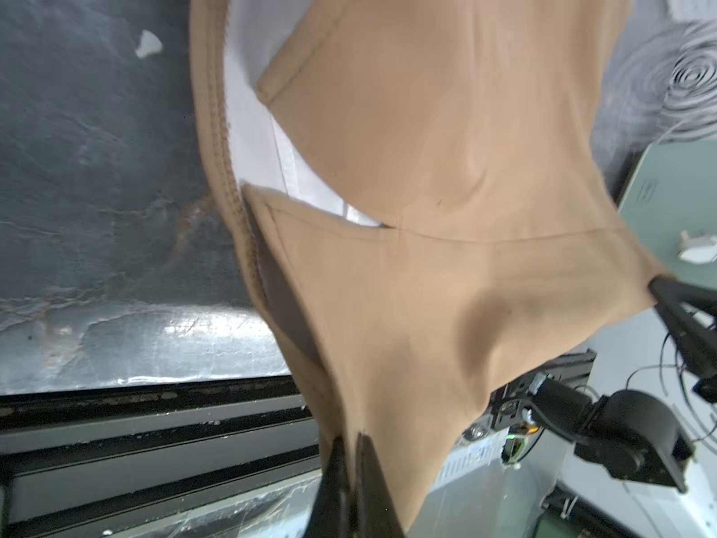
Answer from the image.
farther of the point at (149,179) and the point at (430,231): point at (430,231)
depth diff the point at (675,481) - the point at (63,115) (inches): 8.1
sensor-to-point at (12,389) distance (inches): 4.4
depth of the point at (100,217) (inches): 4.6
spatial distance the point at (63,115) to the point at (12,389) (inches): 3.9
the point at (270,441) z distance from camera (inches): 7.5
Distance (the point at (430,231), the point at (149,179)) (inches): 5.8
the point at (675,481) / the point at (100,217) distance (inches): 20.0
